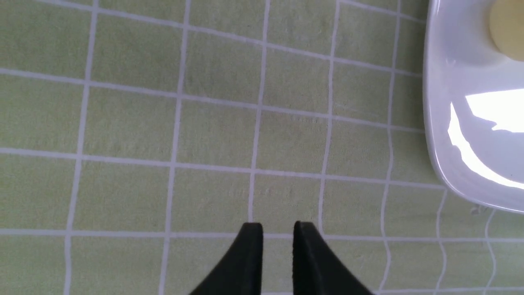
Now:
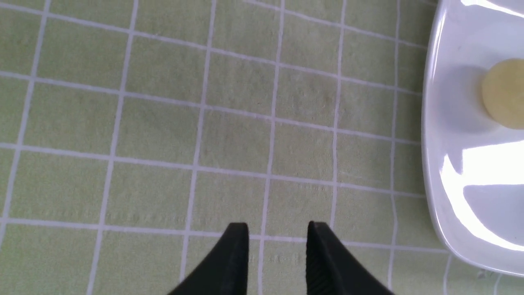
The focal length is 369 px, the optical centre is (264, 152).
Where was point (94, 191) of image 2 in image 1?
[69, 118]
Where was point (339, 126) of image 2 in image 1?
[336, 54]
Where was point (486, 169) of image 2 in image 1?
[487, 104]
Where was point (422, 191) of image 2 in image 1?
[421, 126]
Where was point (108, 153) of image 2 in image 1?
[82, 77]
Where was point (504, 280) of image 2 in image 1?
[497, 216]
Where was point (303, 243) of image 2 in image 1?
[296, 177]
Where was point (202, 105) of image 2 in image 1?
[185, 25]
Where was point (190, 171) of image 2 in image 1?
[174, 99]
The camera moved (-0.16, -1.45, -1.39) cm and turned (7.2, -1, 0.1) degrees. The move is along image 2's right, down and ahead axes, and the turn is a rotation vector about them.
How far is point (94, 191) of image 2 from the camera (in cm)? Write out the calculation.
Match in image 1: (69, 118)
Lens distortion: small
With the camera's turn undone = (69, 118) rotated by (-7.2, 1, -0.1) degrees = (78, 165)
Parallax in y = 165 − 191 = -26 px
Pixels from centre = 165 − 152 = 13 px
Depth = (focal length × move down − pixels from centre × move ahead) / parallax = (369 × (-1.45) − 13 × (-1.39)) / (-26) = (-535.05 − (-18.07)) / (-26) = -516.98 / (-26) = 19.9 cm
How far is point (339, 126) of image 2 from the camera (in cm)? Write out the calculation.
Match in image 1: (336, 54)
Lens distortion: small
With the camera's turn undone = (336, 54) rotated by (-7.2, 1, -0.1) degrees = (341, 102)
Parallax in y = 102 − 126 = -24 px
Pixels from centre = 102 − 152 = -50 px
Depth = (focal length × move down − pixels from centre × move ahead) / parallax = (369 × (-1.45) − (-50) × (-1.39)) / (-24) = (-535.05 − 69.5) / (-24) = -604.55 / (-24) = 25.2 cm
